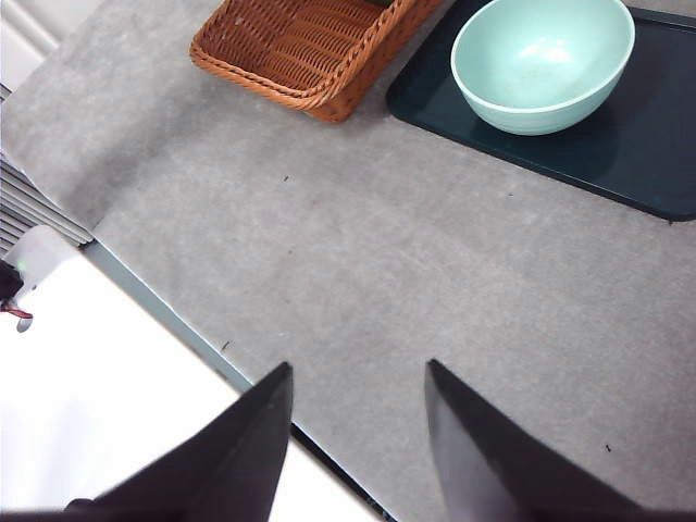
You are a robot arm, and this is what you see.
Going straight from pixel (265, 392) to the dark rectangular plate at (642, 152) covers 338 millimeters.
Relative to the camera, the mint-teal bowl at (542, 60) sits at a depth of 393 millimeters.
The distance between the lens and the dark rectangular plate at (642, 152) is 341 millimeters.
